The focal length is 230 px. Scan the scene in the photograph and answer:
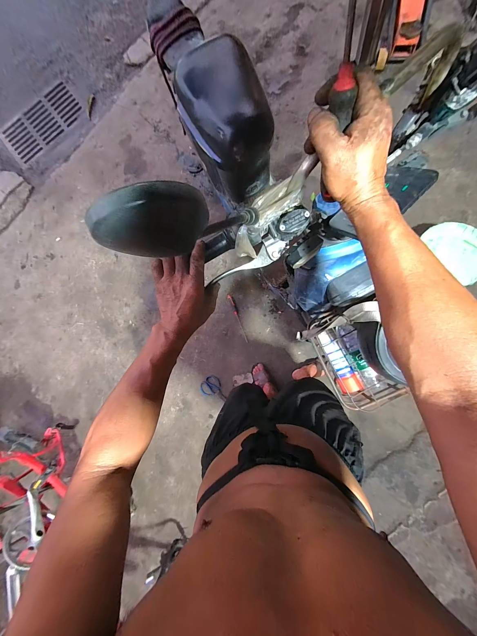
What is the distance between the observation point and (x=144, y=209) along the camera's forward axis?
0.168 m

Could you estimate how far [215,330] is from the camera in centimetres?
142.8

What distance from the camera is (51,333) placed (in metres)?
1.686

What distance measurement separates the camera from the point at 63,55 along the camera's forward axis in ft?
5.805

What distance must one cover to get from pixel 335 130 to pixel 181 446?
60.84 inches

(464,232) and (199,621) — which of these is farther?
(464,232)

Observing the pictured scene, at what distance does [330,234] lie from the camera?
492 mm

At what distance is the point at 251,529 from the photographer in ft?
0.775

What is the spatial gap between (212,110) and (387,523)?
1.766 metres

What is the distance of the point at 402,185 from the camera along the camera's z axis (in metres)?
0.387

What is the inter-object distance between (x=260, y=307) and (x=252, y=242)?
1.022 m

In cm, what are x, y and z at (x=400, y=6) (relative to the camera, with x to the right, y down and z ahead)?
(86.5, -166.0, 123.0)

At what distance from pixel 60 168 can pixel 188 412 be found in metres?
2.025

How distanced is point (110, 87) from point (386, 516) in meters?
3.203

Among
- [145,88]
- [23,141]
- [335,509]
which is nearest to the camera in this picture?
[335,509]

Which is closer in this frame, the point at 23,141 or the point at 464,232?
the point at 464,232

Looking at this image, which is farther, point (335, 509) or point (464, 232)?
point (464, 232)

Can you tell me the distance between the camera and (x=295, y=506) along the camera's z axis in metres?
0.279

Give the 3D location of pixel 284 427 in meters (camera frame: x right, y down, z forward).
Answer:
(0.079, 0.187, 0.393)

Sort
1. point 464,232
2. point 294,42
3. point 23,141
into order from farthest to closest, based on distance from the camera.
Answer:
point 23,141 → point 294,42 → point 464,232

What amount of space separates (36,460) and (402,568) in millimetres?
1576

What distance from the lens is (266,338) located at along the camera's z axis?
4.385 ft

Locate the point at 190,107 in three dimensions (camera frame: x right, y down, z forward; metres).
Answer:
(-0.160, -0.694, 0.761)
